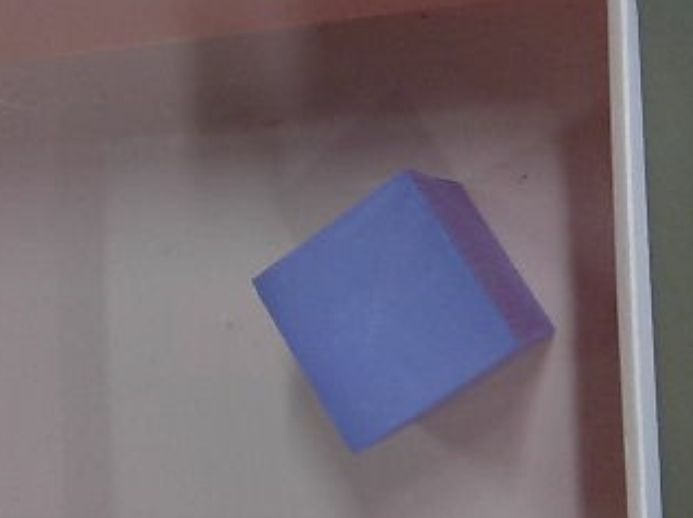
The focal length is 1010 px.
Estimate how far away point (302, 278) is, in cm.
30.3
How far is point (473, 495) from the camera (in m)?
0.344
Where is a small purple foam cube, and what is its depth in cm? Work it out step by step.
Location: (401, 304)
Edge pixels: (343, 215), (453, 391)
Size in pixels = sqrt((453 - 343)**2 + (391 - 215)**2) = 208 px
Physical size ~ 6.0 cm
Distance from the camera = focal length * physical size / size in pixels = 1010 * 6.0 / 208 = 29.1 cm
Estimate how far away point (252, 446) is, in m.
0.375
